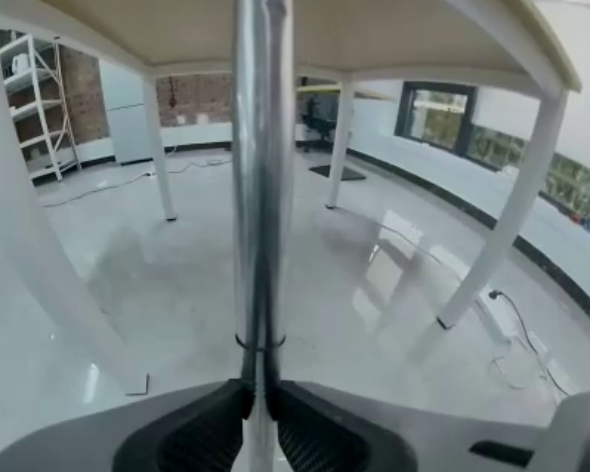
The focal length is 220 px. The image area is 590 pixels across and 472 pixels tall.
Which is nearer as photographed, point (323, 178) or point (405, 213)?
point (405, 213)

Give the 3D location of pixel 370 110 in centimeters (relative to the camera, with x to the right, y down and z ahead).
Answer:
(91.3, -149.7, 257.8)

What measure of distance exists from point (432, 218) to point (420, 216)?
0.098 metres

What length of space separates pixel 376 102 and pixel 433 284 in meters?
2.445

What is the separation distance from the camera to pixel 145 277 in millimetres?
626

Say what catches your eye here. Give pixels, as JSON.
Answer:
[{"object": "handle", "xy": [262, 122]}]

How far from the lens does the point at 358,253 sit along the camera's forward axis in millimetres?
908

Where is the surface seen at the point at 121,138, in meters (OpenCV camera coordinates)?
(-1.734, -1.115, 1.889)

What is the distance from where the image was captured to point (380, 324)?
0.604m

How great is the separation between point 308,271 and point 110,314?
2.124ft

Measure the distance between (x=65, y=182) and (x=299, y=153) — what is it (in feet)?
8.500

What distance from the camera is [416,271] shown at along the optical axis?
85.5cm

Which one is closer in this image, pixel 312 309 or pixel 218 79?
pixel 312 309

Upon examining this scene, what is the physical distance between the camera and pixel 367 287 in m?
0.736

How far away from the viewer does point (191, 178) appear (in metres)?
1.572

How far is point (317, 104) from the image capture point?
103.89 inches

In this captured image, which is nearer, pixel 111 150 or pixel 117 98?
pixel 117 98

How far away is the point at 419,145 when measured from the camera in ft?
6.714
